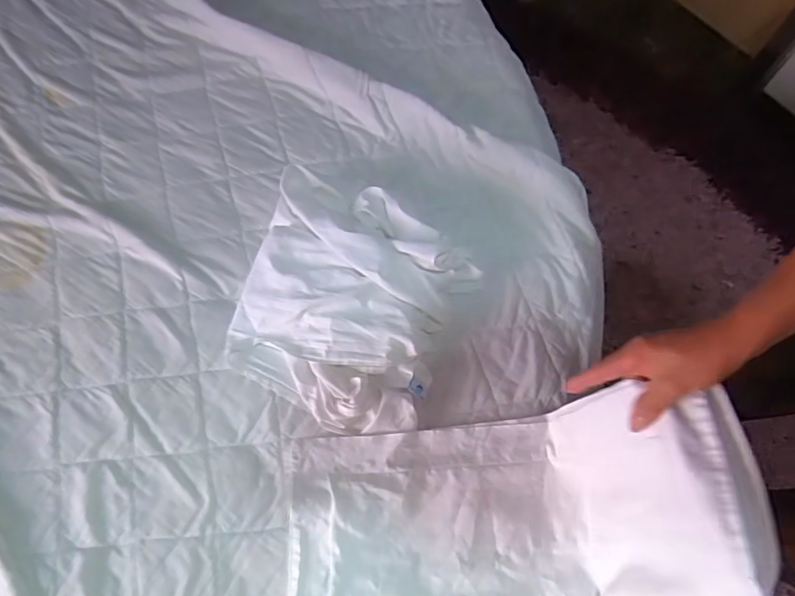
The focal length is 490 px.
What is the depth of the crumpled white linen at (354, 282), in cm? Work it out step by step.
Edges: (370, 165), (270, 388)
Actual span ≈ 33.0 cm
Apparent span = √((370 - 270)² + (388 - 165)²) = 244 px
Depth = focal length × actual span / apparent span = 490 × 33.0 / 244 = 66.3 cm
